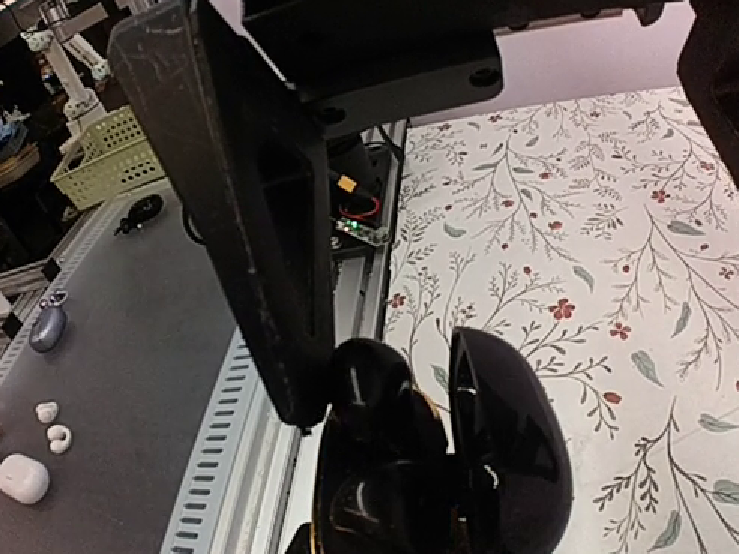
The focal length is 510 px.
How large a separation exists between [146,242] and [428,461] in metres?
0.618

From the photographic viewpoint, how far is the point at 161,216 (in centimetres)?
66.5

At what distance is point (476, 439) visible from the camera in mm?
79

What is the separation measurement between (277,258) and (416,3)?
2.41 inches

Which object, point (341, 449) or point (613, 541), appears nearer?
point (341, 449)

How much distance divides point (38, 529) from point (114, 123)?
850mm

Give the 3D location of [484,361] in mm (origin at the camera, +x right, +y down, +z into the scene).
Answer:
(21, 15, 90)

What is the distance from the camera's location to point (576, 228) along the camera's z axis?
1.321 ft

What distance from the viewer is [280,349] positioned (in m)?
0.079

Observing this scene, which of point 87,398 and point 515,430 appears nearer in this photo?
point 515,430

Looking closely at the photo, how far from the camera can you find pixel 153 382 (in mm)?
411

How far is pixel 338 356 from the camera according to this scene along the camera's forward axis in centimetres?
9.6

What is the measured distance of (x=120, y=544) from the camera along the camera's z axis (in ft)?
0.966

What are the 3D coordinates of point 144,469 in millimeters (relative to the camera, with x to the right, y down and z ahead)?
(-169, 144, 341)

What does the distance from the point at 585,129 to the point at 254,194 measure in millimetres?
525

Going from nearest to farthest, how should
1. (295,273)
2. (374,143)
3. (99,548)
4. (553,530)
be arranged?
1. (553,530)
2. (295,273)
3. (99,548)
4. (374,143)

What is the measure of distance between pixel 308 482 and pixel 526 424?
0.254 m

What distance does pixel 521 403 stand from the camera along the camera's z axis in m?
0.081

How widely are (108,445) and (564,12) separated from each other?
0.422 meters

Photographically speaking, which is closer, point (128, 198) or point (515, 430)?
point (515, 430)

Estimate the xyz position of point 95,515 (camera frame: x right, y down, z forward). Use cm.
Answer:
(-20.6, 17.8, 31.8)

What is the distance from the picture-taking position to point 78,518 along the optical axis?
319 mm

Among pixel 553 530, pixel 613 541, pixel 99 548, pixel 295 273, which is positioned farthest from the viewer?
pixel 99 548
